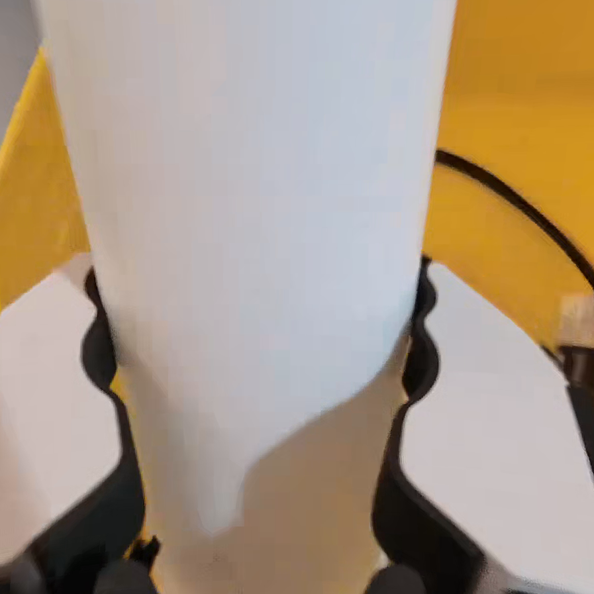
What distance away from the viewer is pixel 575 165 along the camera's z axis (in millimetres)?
217

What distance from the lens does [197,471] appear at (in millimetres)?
107

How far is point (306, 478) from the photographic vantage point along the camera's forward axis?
10.8cm

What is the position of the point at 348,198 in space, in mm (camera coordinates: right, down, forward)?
(7, -15, 79)

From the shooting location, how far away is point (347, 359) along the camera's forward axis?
0.320 feet

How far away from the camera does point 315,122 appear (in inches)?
2.81

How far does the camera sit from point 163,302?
8.7 cm

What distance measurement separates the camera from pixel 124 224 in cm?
8.2

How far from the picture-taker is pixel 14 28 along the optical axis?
32.7 centimetres

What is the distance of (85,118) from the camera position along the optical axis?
0.248 ft
